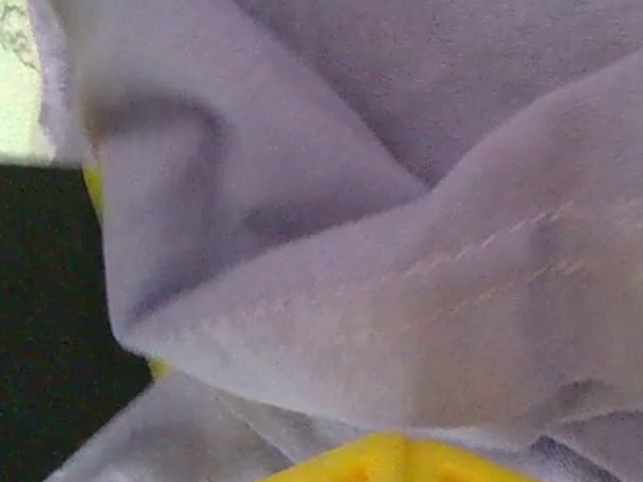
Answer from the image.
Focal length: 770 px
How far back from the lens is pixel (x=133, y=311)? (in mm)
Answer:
Pixel (x=133, y=311) sits about 118 millimetres away.
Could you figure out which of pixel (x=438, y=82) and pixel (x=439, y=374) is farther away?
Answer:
My answer is pixel (x=438, y=82).
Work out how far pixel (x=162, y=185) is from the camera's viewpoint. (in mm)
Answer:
It's about 119 millimetres away.
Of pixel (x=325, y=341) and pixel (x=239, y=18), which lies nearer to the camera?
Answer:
It looks like pixel (x=325, y=341) is nearer.
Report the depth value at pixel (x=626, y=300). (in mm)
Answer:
I'd say 88 millimetres.
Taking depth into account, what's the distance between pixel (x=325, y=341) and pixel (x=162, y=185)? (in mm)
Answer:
The distance is about 37 millimetres.
